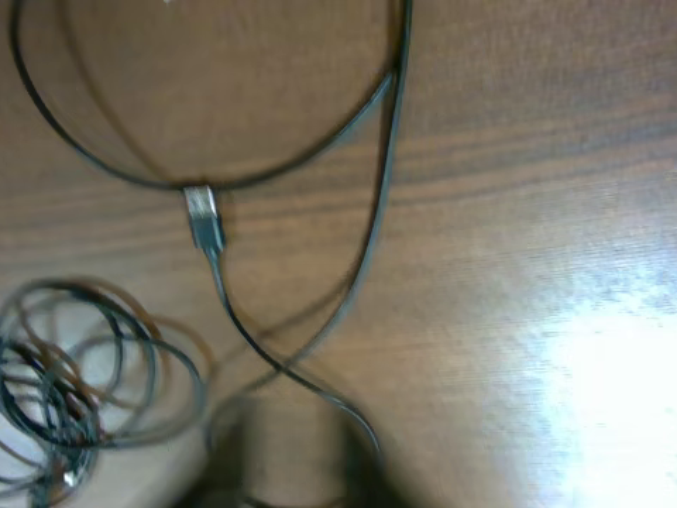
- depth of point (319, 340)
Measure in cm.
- 23.4 cm
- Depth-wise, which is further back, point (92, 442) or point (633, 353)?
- point (92, 442)
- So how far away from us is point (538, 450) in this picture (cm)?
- 24.4 cm
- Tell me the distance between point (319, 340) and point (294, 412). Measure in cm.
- 4.8 cm
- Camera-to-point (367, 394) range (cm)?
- 24.2 cm
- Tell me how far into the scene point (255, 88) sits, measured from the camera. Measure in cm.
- 19.6 cm
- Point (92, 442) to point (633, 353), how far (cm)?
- 30.1 cm
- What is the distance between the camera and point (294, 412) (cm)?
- 25.1 cm
